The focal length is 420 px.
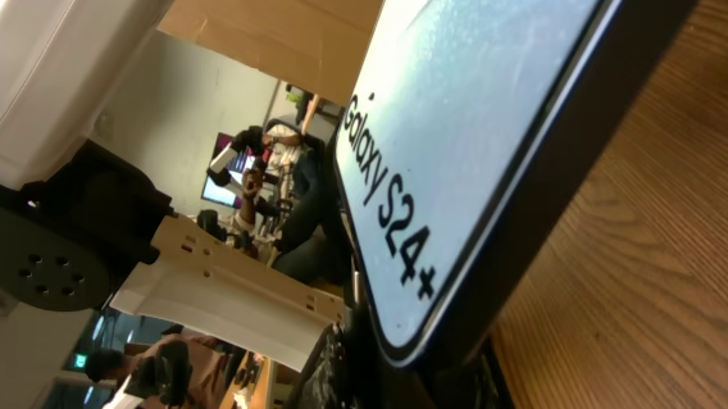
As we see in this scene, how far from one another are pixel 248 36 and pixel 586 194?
2.132ft

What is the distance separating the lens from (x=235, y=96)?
12.295 feet

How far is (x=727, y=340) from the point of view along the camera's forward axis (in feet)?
0.837

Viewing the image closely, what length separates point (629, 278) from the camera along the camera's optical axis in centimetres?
32.9

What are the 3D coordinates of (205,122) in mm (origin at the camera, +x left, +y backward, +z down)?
(1440, -3802, -750)

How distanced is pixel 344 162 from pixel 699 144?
1.107ft

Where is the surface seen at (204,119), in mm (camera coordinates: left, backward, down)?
(1449, -3792, -772)

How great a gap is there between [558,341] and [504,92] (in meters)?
0.396

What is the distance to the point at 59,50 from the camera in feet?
0.657

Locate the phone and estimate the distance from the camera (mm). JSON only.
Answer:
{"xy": [478, 122], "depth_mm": 46}

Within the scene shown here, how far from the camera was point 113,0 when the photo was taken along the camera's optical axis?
0.631ft

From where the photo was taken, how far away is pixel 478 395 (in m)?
0.405

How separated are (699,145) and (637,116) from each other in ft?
0.229

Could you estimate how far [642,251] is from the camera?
0.325 meters

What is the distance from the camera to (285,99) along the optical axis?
12.389 ft

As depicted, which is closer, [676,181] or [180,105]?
[676,181]

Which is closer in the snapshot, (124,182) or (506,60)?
(506,60)

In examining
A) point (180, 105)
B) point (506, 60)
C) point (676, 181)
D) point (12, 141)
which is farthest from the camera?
point (180, 105)
